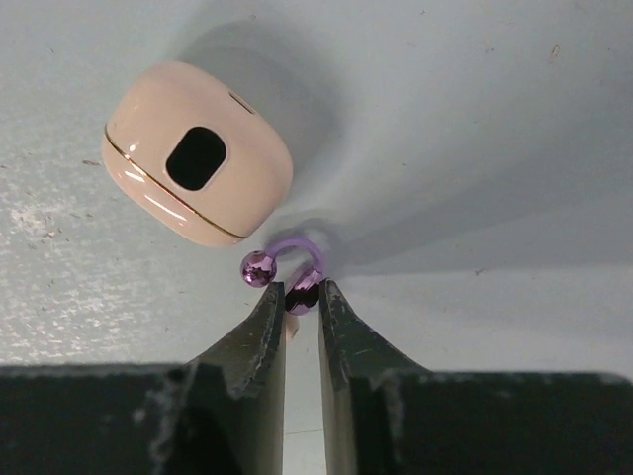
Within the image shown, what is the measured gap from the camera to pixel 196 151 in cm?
11.4

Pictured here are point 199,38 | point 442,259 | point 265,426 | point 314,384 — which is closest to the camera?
point 265,426

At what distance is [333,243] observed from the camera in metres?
0.150

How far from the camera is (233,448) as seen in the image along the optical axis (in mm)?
56

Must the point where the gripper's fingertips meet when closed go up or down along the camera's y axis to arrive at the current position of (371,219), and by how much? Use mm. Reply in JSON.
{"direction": "up", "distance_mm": 24}

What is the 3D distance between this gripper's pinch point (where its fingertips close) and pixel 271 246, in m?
0.019

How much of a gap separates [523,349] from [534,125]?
8.8 centimetres

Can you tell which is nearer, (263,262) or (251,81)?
(251,81)

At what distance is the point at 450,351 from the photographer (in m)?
0.170

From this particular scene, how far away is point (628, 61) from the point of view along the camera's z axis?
0.114 metres

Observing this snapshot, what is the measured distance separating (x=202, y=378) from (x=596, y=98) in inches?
5.09

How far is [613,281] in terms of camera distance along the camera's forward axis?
147mm

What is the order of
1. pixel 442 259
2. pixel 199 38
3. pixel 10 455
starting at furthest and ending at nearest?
pixel 442 259
pixel 199 38
pixel 10 455

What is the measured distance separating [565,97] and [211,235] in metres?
0.108

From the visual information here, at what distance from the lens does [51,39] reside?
125 millimetres

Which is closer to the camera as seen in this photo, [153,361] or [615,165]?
[615,165]

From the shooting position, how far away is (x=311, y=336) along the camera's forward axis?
173mm

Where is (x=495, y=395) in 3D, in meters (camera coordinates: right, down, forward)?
(0.014, 0.012, 0.033)

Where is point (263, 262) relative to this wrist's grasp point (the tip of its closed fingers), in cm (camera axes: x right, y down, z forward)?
(-1.4, -0.9, 0.1)

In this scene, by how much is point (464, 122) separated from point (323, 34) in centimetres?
4.8

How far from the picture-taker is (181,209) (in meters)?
0.122

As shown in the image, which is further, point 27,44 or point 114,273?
point 114,273

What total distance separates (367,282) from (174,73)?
9.4cm

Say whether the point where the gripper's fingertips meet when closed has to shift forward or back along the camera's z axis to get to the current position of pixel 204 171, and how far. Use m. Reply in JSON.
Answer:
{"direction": "back", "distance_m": 0.033}

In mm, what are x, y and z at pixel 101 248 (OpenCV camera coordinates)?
(-83, 4, 162)

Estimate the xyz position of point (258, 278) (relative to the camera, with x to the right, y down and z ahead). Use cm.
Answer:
(-2.1, 1.5, 15.2)

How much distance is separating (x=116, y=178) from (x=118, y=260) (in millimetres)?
53
